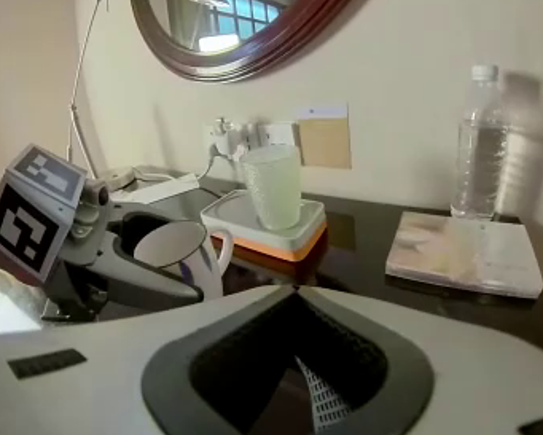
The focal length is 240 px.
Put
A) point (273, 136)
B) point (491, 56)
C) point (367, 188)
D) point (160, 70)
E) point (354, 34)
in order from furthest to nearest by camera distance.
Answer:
point (160, 70) > point (273, 136) > point (367, 188) > point (354, 34) > point (491, 56)

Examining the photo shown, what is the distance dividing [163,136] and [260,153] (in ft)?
1.860

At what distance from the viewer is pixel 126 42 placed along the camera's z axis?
2.118ft

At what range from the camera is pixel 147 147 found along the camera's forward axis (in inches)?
32.90

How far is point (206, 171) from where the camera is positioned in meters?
0.667

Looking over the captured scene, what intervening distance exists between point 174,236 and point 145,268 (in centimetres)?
5.1

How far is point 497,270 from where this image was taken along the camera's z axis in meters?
0.198

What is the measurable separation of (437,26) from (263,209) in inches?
13.75

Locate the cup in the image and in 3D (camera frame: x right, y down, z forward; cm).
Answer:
[172, 244], at (-9.6, 2.8, 23.3)

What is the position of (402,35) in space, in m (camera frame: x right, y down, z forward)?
(0.183, -0.250, 0.243)

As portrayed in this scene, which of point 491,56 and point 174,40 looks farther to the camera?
point 174,40

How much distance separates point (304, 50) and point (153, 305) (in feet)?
1.356

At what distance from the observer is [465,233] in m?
0.253

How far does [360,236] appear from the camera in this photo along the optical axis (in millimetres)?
335

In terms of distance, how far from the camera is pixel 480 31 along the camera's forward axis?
0.590 feet

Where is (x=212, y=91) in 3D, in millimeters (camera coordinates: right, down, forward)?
(-147, -291, 512)

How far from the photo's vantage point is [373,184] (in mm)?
394

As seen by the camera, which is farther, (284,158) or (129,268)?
(284,158)
